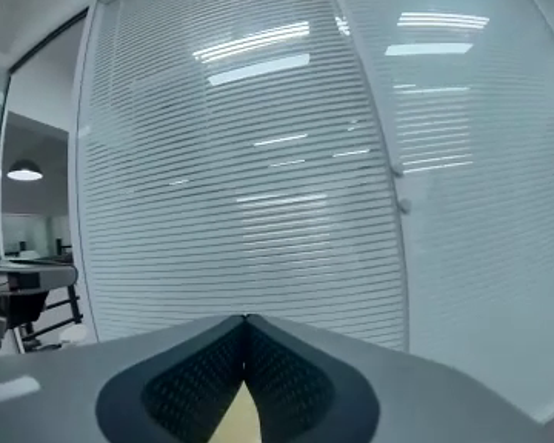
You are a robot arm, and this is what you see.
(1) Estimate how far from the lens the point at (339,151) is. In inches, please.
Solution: 23.9 inches
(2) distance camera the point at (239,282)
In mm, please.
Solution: 655 millimeters
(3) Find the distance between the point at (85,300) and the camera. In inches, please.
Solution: 28.7 inches
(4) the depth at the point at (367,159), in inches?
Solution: 23.6 inches
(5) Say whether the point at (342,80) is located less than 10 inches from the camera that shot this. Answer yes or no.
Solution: no
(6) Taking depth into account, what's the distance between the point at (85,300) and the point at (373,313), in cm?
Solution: 102.8 centimeters
